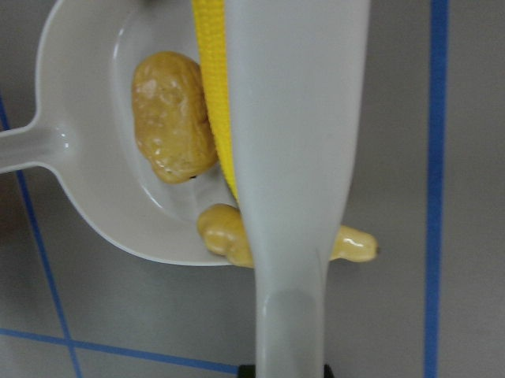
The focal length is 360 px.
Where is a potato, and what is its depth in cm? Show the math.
Position in the image: (174, 138)
Edge pixels: (157, 52), (183, 181)
Size in pixels = √((183 - 157)² + (181 - 52)²) = 132 px
Real size ≈ 8.8 cm
Distance from the camera = focal length × real size / size in pixels = 360 × 8.8 / 132 = 24.0 cm
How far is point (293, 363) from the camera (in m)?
0.113
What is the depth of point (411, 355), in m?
0.288
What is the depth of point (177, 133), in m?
0.241
